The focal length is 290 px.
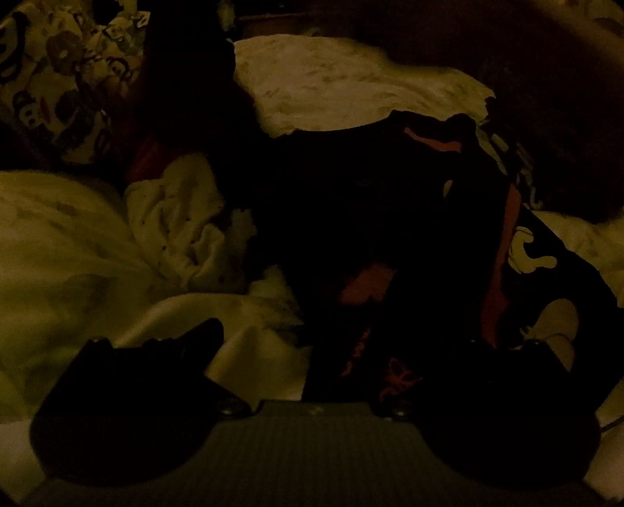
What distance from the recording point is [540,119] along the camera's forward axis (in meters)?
0.282

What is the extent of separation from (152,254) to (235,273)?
0.254 ft

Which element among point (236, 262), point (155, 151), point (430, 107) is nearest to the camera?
point (236, 262)

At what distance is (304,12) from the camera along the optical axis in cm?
125.0

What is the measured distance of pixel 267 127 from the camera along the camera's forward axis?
0.470 meters

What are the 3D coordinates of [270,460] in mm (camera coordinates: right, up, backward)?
(-8, -42, -48)

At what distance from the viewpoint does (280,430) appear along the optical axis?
5.8cm

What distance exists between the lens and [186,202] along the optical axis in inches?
10.50

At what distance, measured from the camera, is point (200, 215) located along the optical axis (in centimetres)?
25.2

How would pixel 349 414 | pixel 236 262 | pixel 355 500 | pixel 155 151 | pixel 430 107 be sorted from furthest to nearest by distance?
pixel 430 107 → pixel 155 151 → pixel 236 262 → pixel 349 414 → pixel 355 500

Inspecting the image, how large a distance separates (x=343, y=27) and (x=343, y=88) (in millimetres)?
1271

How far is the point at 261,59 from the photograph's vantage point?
0.690m

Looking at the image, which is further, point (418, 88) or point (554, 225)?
point (418, 88)

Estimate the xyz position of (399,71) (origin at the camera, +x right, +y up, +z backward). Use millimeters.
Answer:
(212, 445, -595)

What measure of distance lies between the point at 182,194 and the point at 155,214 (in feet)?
0.112

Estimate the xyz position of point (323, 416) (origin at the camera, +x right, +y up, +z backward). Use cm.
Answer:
(0.3, -4.0, -6.5)

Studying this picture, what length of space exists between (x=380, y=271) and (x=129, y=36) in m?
0.500

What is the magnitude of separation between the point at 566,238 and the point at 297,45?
0.854 m

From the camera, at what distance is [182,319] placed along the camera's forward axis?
16.0cm

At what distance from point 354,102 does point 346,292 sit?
406 mm

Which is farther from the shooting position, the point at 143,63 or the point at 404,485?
the point at 143,63

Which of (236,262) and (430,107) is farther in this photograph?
(430,107)

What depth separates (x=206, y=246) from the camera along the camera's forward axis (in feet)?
0.727
